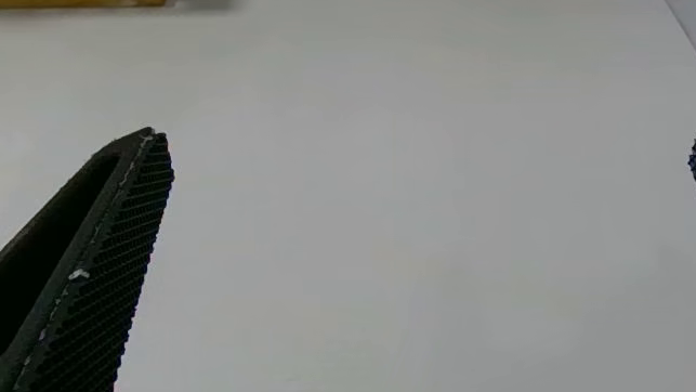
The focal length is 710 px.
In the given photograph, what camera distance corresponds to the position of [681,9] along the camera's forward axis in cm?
57.1

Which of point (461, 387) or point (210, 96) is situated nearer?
point (461, 387)

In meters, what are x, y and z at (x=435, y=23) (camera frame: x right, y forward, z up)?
(0.071, 0.559, 0.139)

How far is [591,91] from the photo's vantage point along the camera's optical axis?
496mm

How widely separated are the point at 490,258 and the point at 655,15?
1.102ft

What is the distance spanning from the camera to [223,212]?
38.3cm

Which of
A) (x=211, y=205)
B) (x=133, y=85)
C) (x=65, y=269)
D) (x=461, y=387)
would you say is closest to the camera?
(x=65, y=269)

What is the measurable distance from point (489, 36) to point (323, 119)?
0.567 feet

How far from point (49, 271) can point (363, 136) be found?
36.2cm

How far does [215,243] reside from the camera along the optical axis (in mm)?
363

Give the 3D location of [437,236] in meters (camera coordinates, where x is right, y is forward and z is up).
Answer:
(0.049, 0.382, -0.022)

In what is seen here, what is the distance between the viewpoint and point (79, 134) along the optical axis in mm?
429

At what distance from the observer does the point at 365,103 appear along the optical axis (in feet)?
1.561

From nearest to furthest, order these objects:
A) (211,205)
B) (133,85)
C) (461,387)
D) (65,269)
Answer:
(65,269), (461,387), (211,205), (133,85)

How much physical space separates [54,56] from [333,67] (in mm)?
197

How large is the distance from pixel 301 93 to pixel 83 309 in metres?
0.404

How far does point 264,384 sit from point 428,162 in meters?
0.187

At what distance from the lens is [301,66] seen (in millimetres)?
506

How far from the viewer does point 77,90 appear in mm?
470

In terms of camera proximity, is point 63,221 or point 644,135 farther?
point 644,135

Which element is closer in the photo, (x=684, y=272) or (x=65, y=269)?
(x=65, y=269)

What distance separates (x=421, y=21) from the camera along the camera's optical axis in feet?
1.841

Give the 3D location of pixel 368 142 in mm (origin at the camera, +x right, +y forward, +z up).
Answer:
(13, 442, 34)
